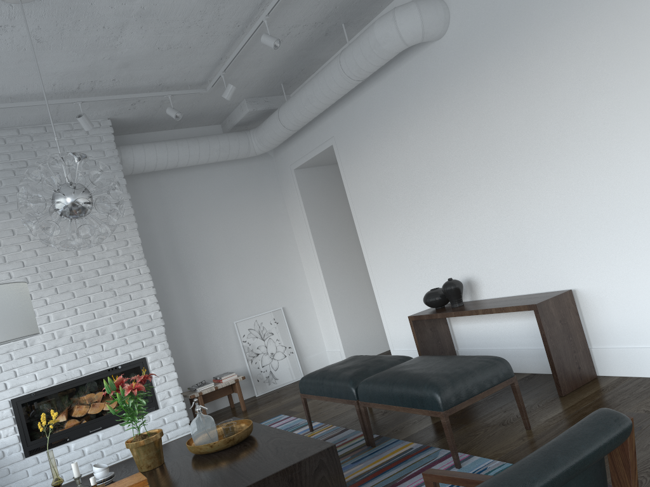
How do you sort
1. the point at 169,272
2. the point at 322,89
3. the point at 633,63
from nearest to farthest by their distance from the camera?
the point at 633,63, the point at 322,89, the point at 169,272

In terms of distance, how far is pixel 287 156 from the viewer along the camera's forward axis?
681cm

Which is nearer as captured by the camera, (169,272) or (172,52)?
(172,52)

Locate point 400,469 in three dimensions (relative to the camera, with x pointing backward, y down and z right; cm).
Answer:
(-315, 127, 42)

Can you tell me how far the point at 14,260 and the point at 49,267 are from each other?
0.29m

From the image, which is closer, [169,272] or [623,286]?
[623,286]

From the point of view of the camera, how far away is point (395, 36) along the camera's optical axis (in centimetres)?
428

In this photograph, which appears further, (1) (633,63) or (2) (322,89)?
(2) (322,89)

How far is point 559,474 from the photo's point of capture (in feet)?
3.93

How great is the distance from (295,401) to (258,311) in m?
1.39

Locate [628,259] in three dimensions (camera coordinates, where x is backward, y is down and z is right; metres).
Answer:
(-3.50, 0.10, 1.89)

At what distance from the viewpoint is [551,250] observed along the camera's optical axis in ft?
13.0

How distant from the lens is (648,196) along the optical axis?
3321 millimetres

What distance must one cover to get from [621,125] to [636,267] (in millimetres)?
879

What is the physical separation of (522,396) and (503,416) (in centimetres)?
37

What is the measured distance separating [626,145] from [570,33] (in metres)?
0.78

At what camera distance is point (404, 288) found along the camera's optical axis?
546cm

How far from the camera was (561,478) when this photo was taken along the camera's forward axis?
120cm

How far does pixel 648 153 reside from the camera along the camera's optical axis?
327 centimetres

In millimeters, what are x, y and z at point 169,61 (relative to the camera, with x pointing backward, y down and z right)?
(-4723, -1526, -1308)

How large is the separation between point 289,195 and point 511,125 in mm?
3461

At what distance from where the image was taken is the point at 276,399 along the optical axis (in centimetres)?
594

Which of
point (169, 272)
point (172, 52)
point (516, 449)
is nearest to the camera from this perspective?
point (516, 449)
